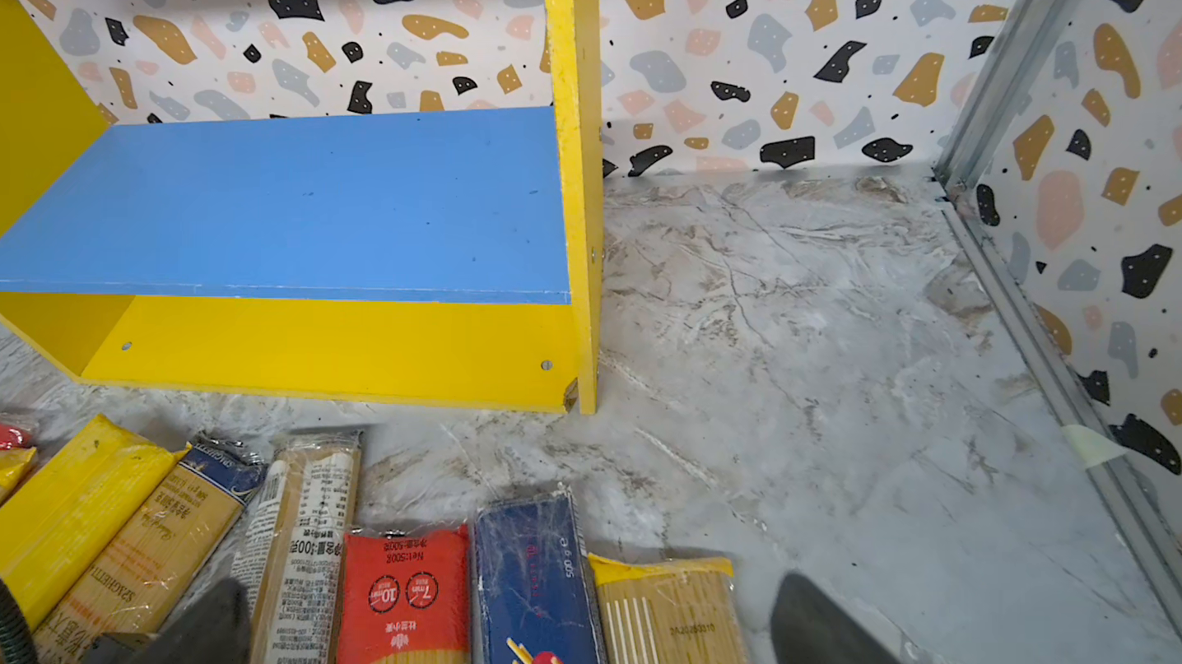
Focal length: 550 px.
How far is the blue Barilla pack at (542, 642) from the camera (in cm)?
32.3
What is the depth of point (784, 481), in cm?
39.5
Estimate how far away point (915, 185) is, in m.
0.558
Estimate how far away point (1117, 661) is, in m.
0.309
